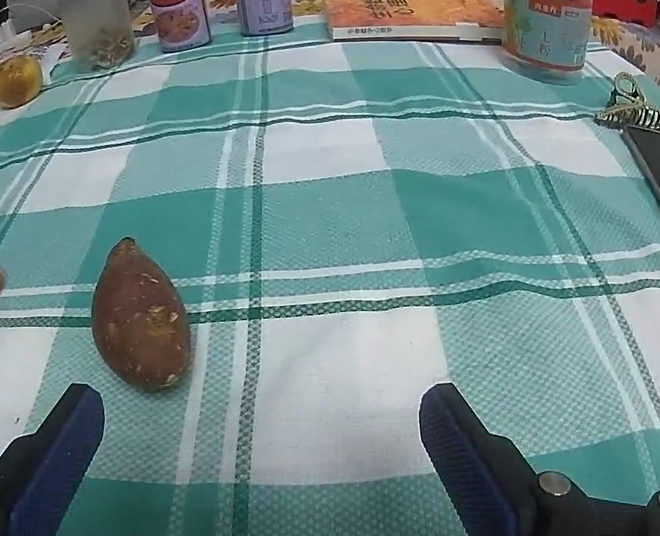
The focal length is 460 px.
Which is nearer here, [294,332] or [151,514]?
[151,514]

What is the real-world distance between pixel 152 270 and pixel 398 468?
0.411 feet

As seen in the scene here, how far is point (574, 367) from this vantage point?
176 millimetres

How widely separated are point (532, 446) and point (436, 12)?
0.466 metres

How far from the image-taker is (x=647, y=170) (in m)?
0.267

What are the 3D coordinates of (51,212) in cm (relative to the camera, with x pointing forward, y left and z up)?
(26.4, 18.5, 3.8)

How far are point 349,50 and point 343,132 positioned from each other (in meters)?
0.170

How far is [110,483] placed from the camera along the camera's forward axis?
145mm

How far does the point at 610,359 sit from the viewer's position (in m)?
0.176

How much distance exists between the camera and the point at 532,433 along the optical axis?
0.516 feet

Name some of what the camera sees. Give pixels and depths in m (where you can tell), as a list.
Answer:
- clear jar [97,20]
- yellowish fruit [16,80]: 0.392 m
- book [409,11]: 0.455 m
- sweet potato [141,316]: 0.160 m
- labelled tub [548,11]: 0.334 m

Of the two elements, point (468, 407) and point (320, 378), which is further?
point (320, 378)

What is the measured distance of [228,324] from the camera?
199 mm

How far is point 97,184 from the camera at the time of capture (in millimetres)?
283

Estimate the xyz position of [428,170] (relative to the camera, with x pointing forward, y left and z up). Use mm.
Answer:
(273, -62, 59)

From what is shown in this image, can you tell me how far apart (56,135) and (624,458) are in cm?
45.5

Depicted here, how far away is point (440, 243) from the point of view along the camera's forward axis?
22.9 cm

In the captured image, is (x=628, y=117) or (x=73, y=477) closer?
(x=73, y=477)
